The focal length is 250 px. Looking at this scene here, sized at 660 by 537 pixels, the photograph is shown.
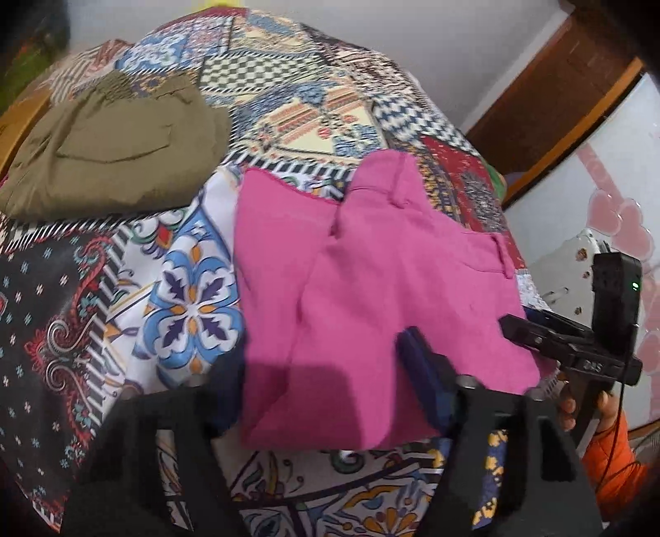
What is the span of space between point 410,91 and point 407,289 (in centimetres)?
45.4

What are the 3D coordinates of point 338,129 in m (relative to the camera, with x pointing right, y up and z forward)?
(0.006, 0.129, 0.214)

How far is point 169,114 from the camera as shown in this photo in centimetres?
18.4

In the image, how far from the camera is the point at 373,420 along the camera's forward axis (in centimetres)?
8.5

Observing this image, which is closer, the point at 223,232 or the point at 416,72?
the point at 223,232

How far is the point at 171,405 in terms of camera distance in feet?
0.186

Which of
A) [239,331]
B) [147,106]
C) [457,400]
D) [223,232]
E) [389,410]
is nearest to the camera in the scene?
[457,400]

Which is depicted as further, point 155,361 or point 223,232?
point 223,232

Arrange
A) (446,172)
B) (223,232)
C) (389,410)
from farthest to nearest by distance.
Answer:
(446,172), (223,232), (389,410)

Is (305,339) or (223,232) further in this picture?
(223,232)

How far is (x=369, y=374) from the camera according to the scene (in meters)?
0.095

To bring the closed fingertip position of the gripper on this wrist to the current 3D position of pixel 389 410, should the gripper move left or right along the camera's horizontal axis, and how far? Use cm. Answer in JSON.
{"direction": "right", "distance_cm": 2.4}

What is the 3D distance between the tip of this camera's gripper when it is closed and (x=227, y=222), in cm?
9.0

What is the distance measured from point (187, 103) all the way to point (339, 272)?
9.70 inches

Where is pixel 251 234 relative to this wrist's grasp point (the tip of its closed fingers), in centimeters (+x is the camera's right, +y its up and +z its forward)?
(-4.4, 5.2, 0.3)

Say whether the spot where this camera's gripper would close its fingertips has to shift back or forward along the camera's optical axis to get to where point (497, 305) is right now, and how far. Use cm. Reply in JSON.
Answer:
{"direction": "forward", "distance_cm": 4.0}

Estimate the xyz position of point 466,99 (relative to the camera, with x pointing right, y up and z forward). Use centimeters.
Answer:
(113.4, 139.6, 156.6)

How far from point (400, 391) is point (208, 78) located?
1.451 ft

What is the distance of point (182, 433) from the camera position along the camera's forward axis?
0.156ft

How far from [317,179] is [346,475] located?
0.192m

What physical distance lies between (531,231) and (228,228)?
4.639 ft

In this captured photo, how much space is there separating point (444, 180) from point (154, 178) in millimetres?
282

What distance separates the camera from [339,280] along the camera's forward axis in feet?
0.390

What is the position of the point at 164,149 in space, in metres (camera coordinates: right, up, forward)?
(-0.143, 0.100, 0.165)

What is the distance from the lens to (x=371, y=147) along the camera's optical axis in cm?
21.7

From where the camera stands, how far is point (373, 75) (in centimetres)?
36.6

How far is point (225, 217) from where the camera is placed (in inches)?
5.75
